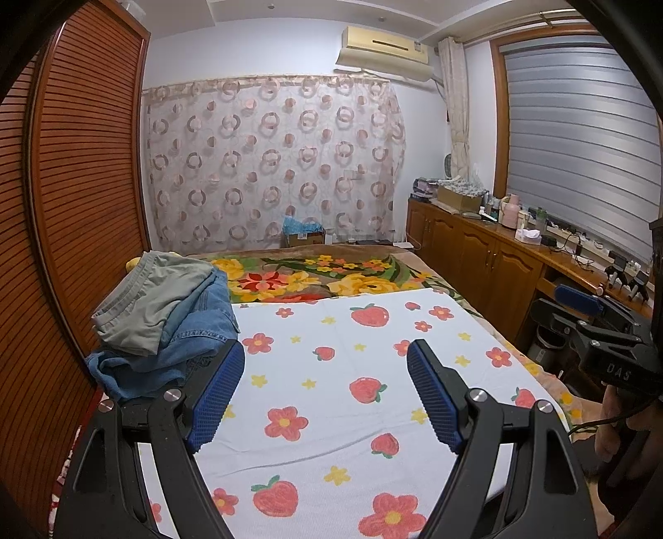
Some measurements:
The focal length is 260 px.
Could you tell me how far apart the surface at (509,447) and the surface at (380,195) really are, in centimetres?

221.0 cm

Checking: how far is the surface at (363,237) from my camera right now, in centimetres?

232.2 cm

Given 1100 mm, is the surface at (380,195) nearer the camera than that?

No

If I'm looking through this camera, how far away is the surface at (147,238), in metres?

1.105 m

